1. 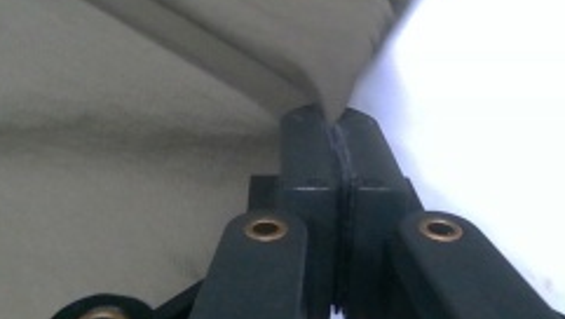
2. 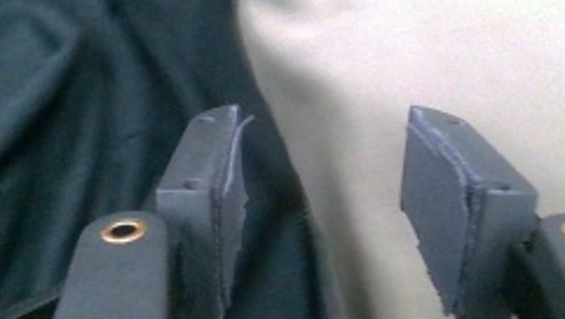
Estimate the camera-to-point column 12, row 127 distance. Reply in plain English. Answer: The z-distance from the camera to point column 12, row 127 is 204 mm.
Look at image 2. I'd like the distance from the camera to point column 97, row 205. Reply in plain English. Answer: The camera sees point column 97, row 205 at a depth of 221 mm.
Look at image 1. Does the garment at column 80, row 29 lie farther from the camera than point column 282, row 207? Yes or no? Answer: Yes
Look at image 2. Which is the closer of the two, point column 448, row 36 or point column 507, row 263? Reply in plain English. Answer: Out of point column 448, row 36 and point column 507, row 263, closest to the camera is point column 507, row 263.
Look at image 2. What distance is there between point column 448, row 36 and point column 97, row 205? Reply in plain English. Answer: The straight-line distance between point column 448, row 36 and point column 97, row 205 is 158 mm.
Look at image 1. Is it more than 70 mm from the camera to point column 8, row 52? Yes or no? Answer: Yes
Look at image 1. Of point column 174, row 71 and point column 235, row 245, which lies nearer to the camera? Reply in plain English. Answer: Of point column 174, row 71 and point column 235, row 245, the shallower in depth is point column 235, row 245.
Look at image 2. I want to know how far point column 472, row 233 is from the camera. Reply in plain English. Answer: Point column 472, row 233 appears at a camera distance of 77 mm.
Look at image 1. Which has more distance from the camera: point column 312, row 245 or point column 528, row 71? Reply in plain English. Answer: Between point column 528, row 71 and point column 312, row 245, the object deeper in the scene is point column 528, row 71.
